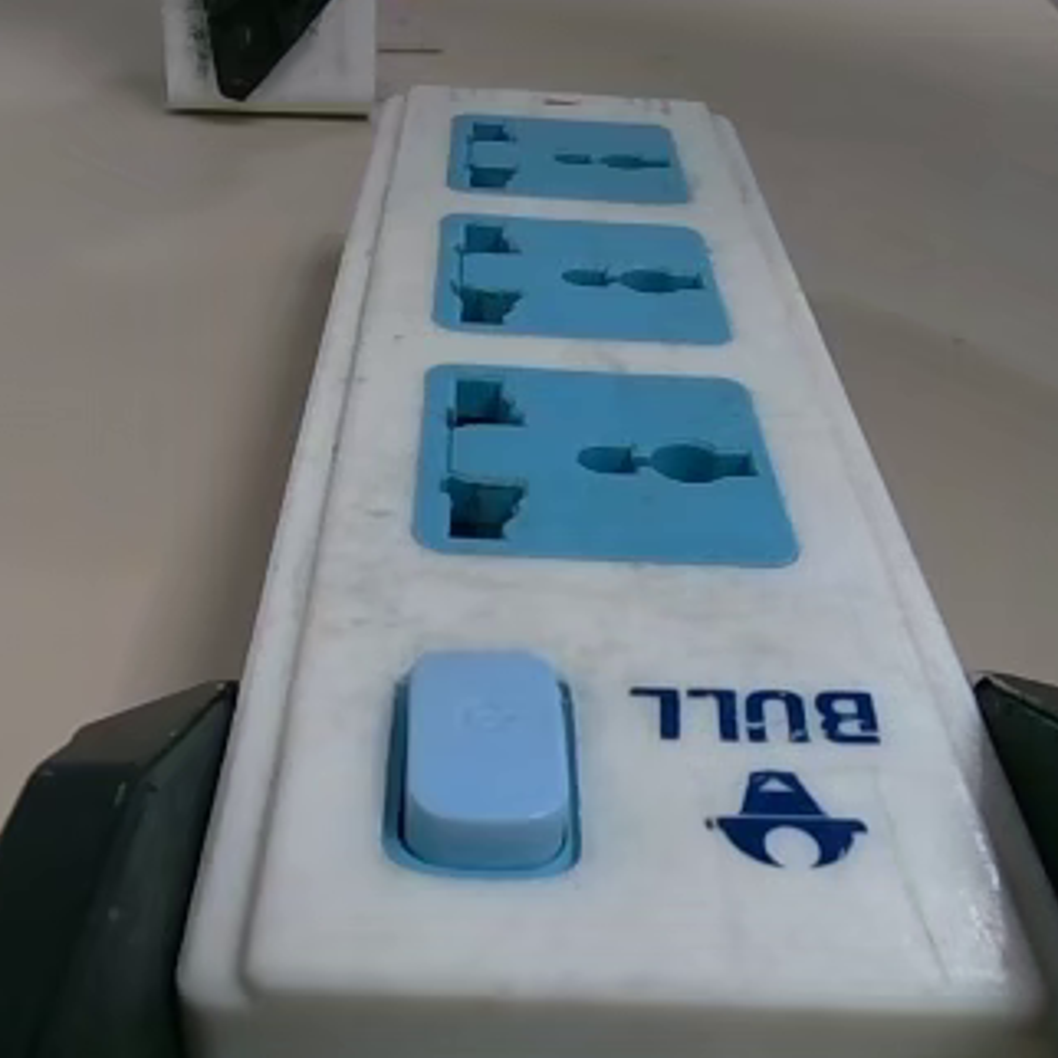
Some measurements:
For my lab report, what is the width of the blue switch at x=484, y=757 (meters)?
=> About 0.01 m, judging by the image.
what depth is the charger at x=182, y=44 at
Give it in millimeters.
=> Looks like 251 mm.
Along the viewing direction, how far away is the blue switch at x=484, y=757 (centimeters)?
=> 8 cm, roughly.
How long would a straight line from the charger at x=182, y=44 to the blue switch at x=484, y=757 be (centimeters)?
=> It's about 21 cm.
